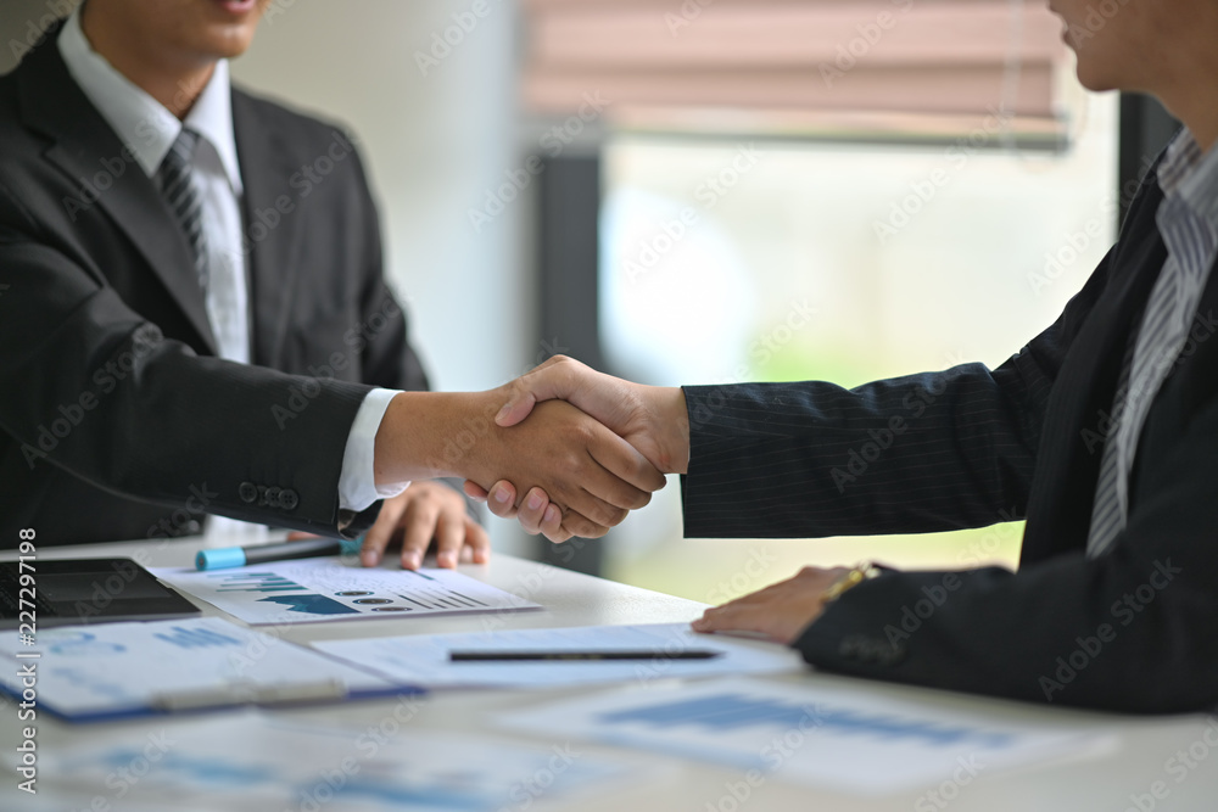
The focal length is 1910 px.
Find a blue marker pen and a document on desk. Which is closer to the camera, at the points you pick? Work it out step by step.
Blue marker pen: pixel (275, 553), depth ≈ 136.4 cm
Document on desk: pixel (809, 732), depth ≈ 94.6 cm
Depths: 94.6 < 136.4
Closer to the camera: document on desk
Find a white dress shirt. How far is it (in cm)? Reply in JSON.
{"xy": [218, 231], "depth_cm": 164.1}
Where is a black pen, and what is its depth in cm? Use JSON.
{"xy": [575, 655], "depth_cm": 106.3}
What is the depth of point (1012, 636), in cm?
100.5
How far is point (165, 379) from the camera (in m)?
1.33
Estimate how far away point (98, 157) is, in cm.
154.8
